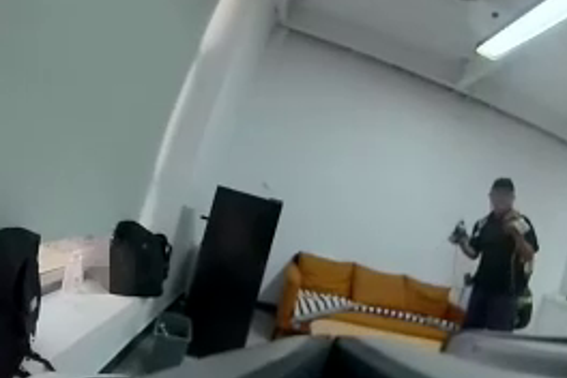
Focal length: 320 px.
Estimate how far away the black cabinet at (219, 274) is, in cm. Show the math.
Actual span ~ 38.7 cm
Edge pixels: (195, 268), (260, 285)
Span in pixels = sqrt((260 - 195)**2 + (285 - 268)**2) = 67 px
Distance from the camera = focal length * actual span / span in pixels = 320 * 38.7 / 67 = 184.8 cm
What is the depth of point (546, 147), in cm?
349.0
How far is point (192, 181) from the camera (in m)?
1.919
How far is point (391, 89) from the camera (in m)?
3.183
